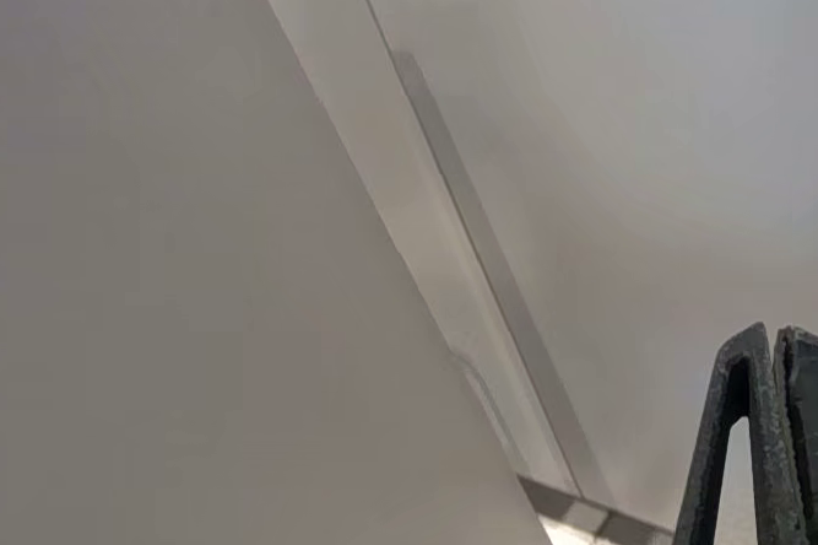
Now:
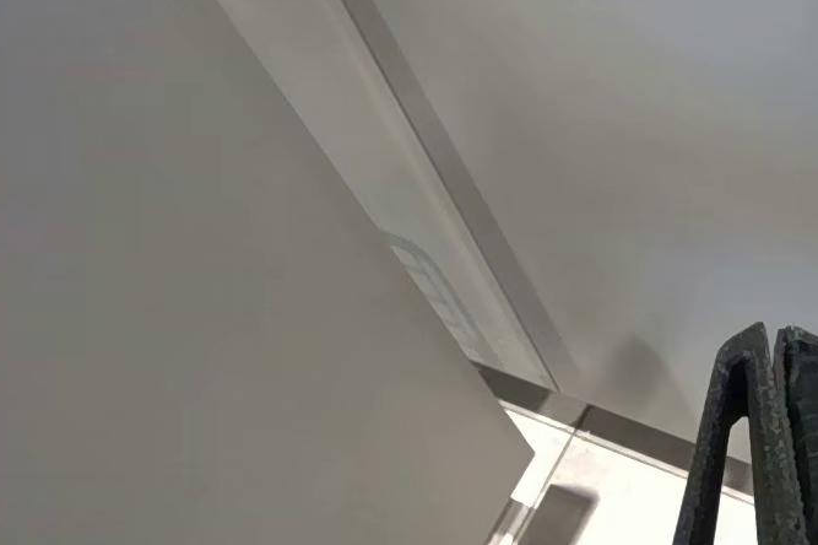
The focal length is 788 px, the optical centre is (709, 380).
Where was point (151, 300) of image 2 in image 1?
[261, 375]
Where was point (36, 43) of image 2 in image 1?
[217, 172]
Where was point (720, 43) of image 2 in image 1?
[734, 177]
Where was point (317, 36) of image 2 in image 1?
[407, 176]
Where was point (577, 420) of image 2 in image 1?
[597, 529]
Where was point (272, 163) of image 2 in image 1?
[367, 272]
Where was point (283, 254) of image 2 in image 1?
[365, 347]
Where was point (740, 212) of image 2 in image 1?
[749, 316]
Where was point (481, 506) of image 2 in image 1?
out of view
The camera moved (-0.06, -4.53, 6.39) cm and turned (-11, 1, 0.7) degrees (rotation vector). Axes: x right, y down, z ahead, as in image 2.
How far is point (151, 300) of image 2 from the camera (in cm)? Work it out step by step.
Match in image 1: (261, 375)
Lens distortion: small
Without the rotation = (261, 375) rotated by (11, -1, -0.7) degrees = (233, 227)
Shift in x = 233 - 151 = 82 px
Pixels from centre = 233 - 709 = -476 px
Depth = (focal length · move right - pixels from centre · move ahead) / shift = (788 · (-0.06) - (-476) · 6.39) / 82 = (-47.28 - (-3041.64)) / 82 = 2994.36 / 82 = 36.5 cm
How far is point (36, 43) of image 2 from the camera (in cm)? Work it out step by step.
Match in image 1: (217, 172)
Lens distortion: small
Without the rotation = (217, 172) rotated by (11, -1, -0.7) degrees = (157, 3)
Shift in x = 157 - 36 = 121 px
Pixels from centre = 157 - 709 = -552 px
Depth = (focal length · move right - pixels from centre · move ahead) / shift = (788 · (-0.06) - (-552) · 6.39) / 121 = (-47.28 - (-3527.28)) / 121 = 3480 / 121 = 28.8 cm
